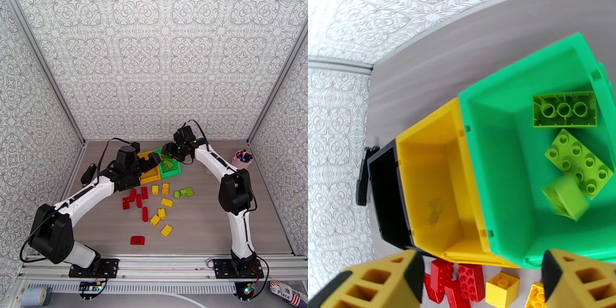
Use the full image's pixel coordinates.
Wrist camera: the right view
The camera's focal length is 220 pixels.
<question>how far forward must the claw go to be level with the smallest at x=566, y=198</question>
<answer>7.0 cm</answer>
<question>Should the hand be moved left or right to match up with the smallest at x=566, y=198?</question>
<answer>right</answer>
